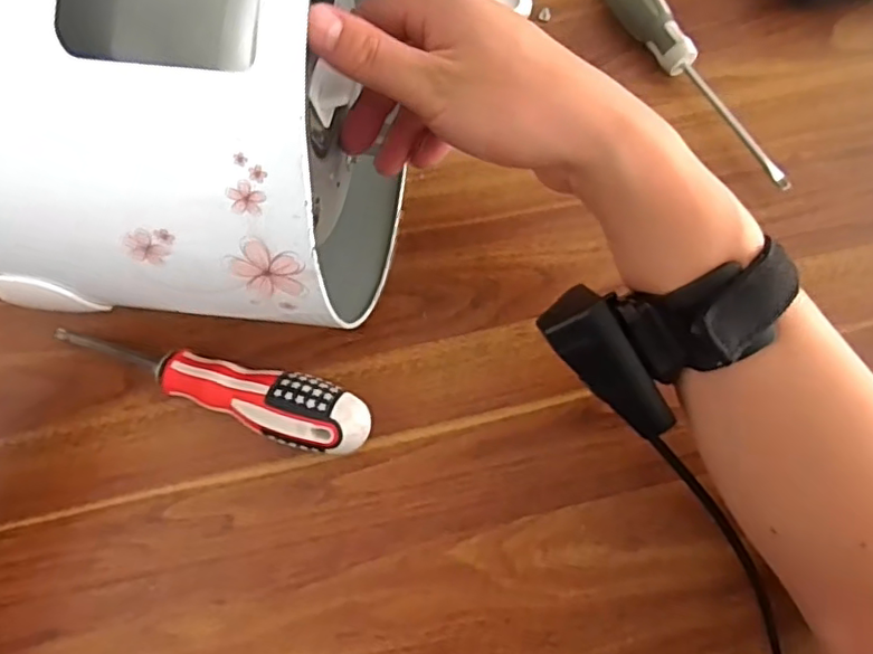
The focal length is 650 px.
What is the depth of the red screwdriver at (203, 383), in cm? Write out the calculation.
Edge pixels: (56, 336), (371, 432)
Actual size across the view ~ 17.4 cm
Size in pixels = sqrt((371 - 56)**2 + (432 - 336)**2) = 329 px
Depth = focal length * actual size / size in pixels = 650 * 17.4 / 329 = 34.4 cm
